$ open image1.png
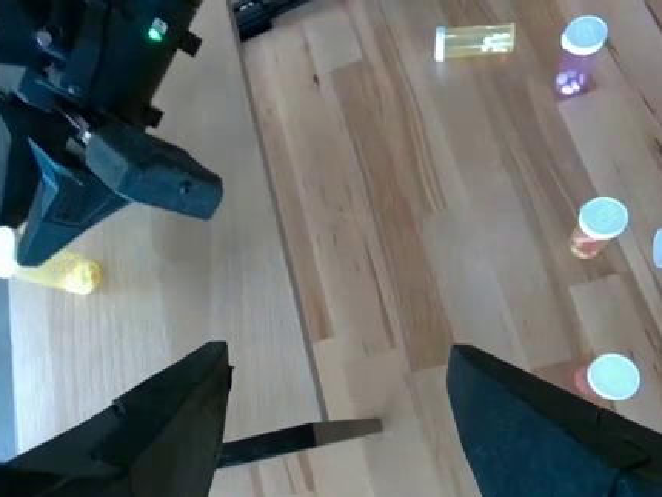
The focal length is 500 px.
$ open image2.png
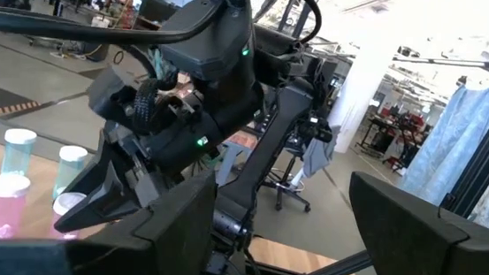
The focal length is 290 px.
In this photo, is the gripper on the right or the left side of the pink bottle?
Right
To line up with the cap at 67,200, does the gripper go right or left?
Left
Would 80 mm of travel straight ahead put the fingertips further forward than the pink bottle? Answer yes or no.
No
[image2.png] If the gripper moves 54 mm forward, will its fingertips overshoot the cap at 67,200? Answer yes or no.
No
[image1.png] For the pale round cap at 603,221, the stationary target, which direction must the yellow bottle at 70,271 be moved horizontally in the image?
Right
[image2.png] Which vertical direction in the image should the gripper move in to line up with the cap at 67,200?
Down
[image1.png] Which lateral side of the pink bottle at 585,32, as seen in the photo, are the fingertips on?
Left
